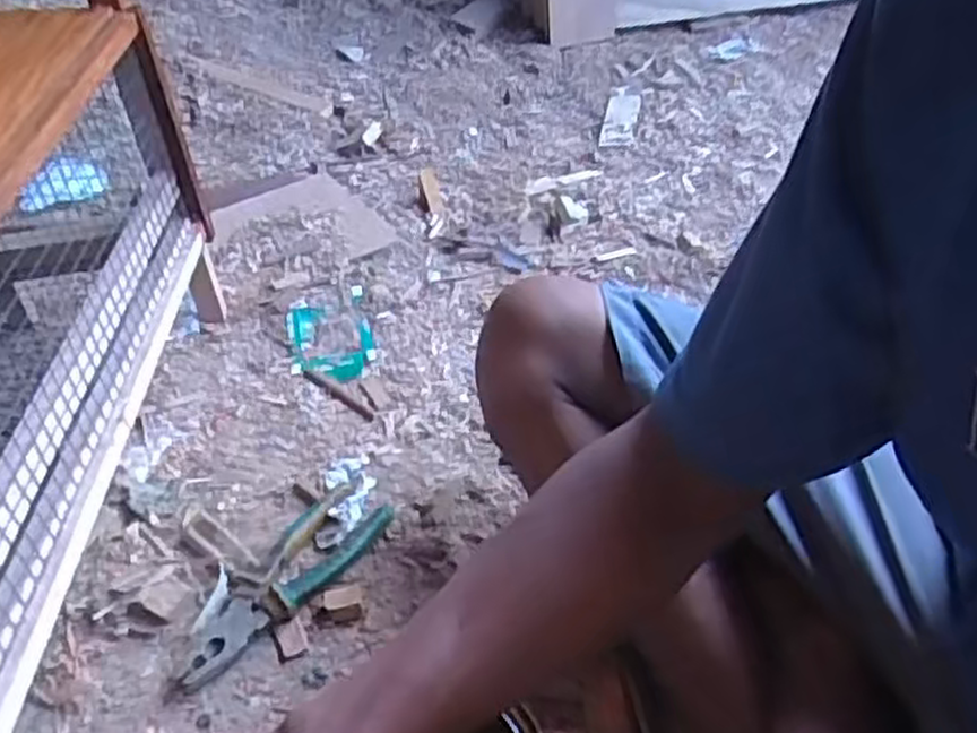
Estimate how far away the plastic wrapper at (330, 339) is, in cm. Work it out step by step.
Edge pixels: (345, 289), (345, 382)
Actual span parallel to the image plane ≈ 9.2 cm
Apparent span = 382 − 289 = 93 px
Focal length ≈ 900 px
Depth = focal length × actual span ÷ apparent span = 900 × 9.2 ÷ 93 = 89.0 cm
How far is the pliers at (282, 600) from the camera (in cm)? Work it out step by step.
Edge pixels: (176, 682), (393, 508)
Actual span parallel to the image plane ≈ 20.6 cm
Apparent span = √((393 − 176)² + (682 − 508)²) = 278 px
Depth = focal length × actual span ÷ apparent span = 900 × 20.6 ÷ 278 = 66.7 cm
